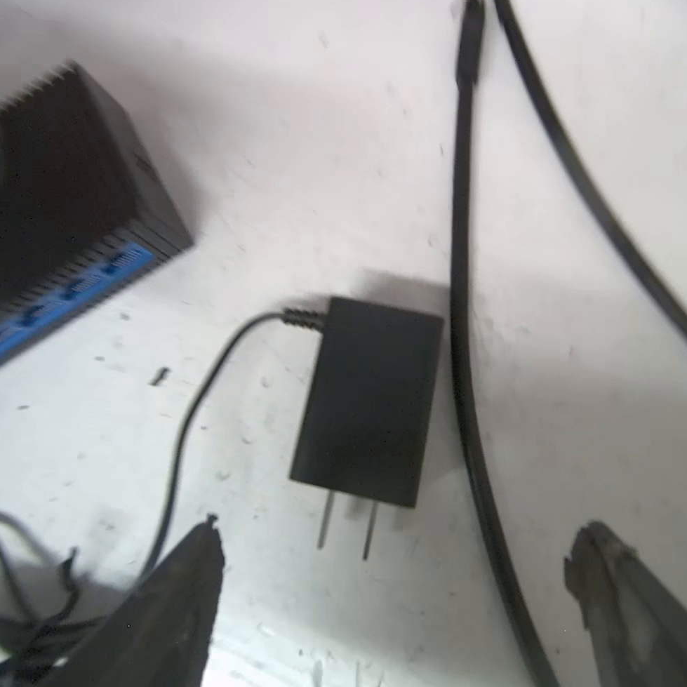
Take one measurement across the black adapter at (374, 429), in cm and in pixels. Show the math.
Real span: about 3.3 cm
Edge pixels: (304, 416), (425, 440)
Apparent span = sqrt((425 - 304)^2 + (440 - 416)^2) = 123 px
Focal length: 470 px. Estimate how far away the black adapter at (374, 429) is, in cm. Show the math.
Depth = focal length * real span / apparent span = 470 * 3.3 / 123 = 12.6 cm
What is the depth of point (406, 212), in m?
0.17
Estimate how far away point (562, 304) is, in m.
0.16
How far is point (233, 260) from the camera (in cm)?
16.9
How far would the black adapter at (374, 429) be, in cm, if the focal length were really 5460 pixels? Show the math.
Depth = focal length * real span / apparent span = 5460 * 3.3 / 123 = 146.5 cm
